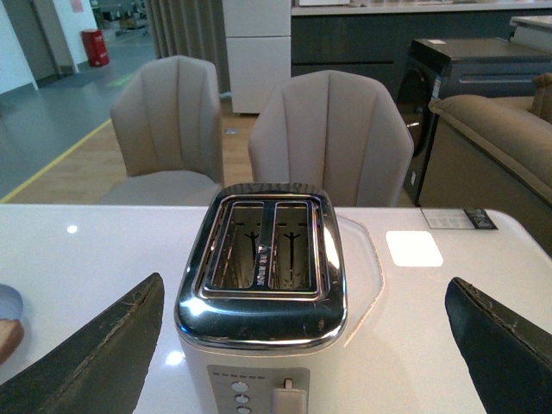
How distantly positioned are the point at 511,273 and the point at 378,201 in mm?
546

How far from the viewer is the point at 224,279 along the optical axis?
341mm

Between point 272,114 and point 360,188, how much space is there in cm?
37.7

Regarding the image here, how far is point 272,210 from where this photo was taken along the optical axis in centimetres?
41.6

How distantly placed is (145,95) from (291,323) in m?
1.373

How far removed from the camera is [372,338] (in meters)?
0.482

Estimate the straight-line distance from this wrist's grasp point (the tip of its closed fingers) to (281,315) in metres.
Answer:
0.192

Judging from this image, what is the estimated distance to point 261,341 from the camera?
0.267m

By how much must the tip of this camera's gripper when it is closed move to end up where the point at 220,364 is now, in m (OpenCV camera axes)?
(-0.053, 0.102, 0.177)

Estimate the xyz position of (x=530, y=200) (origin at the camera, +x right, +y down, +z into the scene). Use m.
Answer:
(0.837, -0.035, 1.122)

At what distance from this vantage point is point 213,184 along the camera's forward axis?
56.00 inches

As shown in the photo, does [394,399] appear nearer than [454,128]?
Yes

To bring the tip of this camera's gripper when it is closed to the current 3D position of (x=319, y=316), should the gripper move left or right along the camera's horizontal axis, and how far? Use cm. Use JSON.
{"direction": "right", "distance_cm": 2.8}

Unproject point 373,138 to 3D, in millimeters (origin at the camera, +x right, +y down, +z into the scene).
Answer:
(300, -225, 1064)

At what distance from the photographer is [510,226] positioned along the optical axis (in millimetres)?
690

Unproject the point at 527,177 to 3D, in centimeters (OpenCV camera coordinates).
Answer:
(81.4, -10.9, 110.1)

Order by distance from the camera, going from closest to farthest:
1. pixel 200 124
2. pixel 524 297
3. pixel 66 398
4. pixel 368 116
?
pixel 66 398 → pixel 524 297 → pixel 368 116 → pixel 200 124

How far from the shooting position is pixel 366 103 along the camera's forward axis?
1.057 metres

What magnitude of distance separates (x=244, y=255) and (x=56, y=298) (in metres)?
0.344

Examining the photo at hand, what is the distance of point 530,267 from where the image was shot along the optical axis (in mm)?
596

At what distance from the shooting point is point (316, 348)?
0.881ft

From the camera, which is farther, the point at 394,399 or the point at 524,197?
the point at 524,197

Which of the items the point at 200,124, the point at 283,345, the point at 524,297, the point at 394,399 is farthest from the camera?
the point at 200,124

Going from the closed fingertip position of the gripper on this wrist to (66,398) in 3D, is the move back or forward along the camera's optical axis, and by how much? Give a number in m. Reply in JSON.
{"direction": "back", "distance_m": 0.040}

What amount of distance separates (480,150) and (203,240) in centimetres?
137.6

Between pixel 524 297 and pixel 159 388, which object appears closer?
pixel 159 388

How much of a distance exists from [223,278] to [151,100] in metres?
1.275
